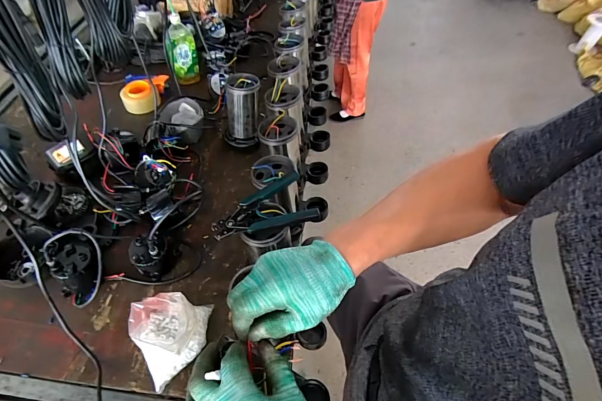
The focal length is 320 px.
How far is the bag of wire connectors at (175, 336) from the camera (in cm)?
59.9
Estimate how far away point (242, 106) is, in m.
0.851
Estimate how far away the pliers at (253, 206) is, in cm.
57.9
